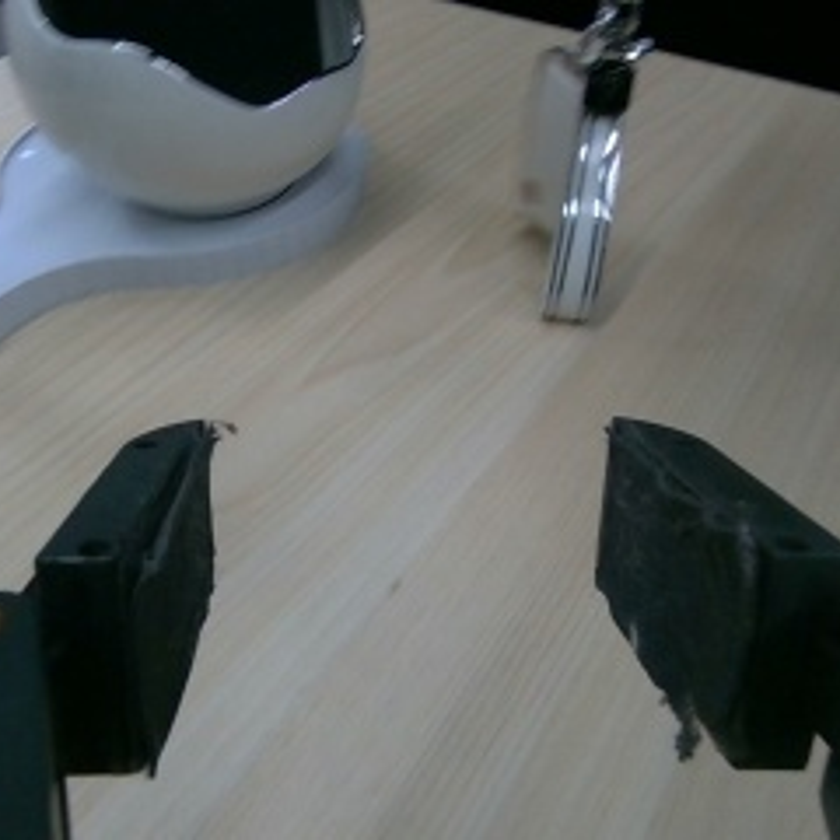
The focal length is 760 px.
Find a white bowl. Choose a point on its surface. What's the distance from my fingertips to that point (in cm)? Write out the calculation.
Where the fingertips would meet: at (415, 470), depth ≈ 11.4 cm
White bowl: at (197, 152), depth ≈ 26.4 cm
Forward = object depth - fingertip depth = 26.4 - 11.4 = 15.0 cm
Right of the fingertips ≈ -6.3 cm
Down from the fingertips ≈ -10.1 cm
Distance = √(forward² + right² + down²) = √(15.0² + (-6.3)² + (-10.1)²) = 19.1 cm
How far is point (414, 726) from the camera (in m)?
0.183
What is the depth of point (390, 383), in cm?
26.4
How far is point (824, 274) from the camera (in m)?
0.311
